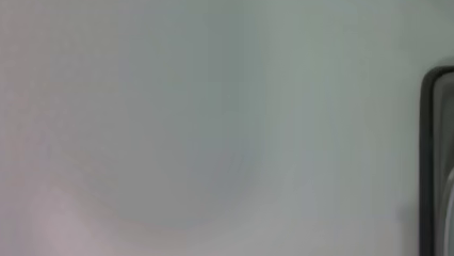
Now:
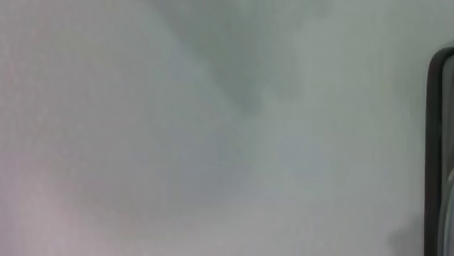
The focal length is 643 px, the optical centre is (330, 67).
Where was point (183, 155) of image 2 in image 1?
[194, 170]
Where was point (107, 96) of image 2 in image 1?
[123, 117]
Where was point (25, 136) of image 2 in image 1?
[48, 155]
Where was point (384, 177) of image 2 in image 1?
[381, 188]
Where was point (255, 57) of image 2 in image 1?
[259, 78]
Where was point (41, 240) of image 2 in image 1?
[64, 251]
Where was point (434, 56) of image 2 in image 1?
[426, 74]
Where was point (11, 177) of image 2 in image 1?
[36, 194]
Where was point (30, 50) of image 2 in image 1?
[51, 76]
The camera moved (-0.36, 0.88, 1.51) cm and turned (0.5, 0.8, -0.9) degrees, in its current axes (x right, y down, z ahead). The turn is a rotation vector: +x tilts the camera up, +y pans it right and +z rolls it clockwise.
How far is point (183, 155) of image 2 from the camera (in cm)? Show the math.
Match in image 1: (194, 170)
Lens distortion: small
With the camera's turn undone = (194, 170) rotated by (-0.5, -0.8, 0.9) degrees = (183, 174)
Shift in y = 174 - 155 = 19 px
Pixels from centre = 174 - 67 = 107 px
Depth = (focal length * move down - pixels from centre * move ahead) / shift = (643 * 0.88 - 107 * 1.51) / 19 = (565.84 - 161.57) / 19 = 404.27 / 19 = 21.3 cm
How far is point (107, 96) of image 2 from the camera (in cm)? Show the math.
Match in image 1: (123, 117)
Lens distortion: small
With the camera's turn undone = (123, 117) rotated by (-0.5, -0.8, 0.9) degrees = (112, 120)
Shift in y = 120 - 96 = 24 px
Pixels from centre = 120 - 67 = 53 px
Depth = (focal length * move down - pixels from centre * move ahead) / shift = (643 * 0.88 - 53 * 1.51) / 24 = (565.84 - 80.03) / 24 = 485.81 / 24 = 20.2 cm
